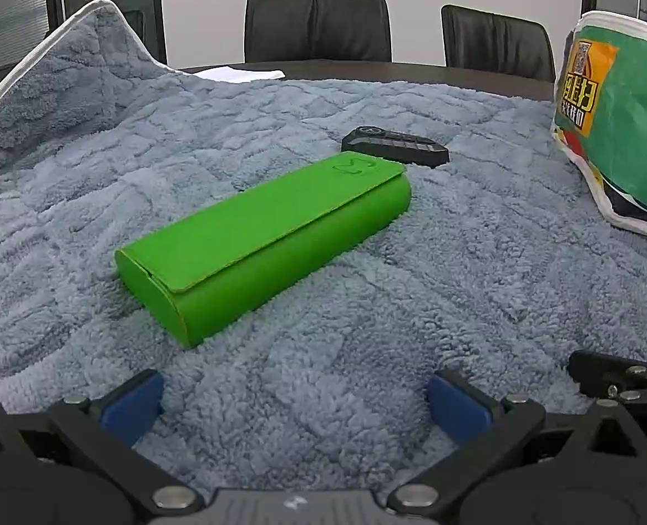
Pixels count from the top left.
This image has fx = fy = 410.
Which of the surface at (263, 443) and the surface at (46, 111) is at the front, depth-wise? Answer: The surface at (263, 443)
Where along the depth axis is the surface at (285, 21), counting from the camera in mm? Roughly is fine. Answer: 1214 millimetres
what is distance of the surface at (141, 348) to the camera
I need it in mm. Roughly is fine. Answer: 145 millimetres
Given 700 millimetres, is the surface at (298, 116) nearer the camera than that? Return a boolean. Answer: True
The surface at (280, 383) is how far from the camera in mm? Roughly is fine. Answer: 136 millimetres
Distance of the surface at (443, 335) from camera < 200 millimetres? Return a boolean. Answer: True
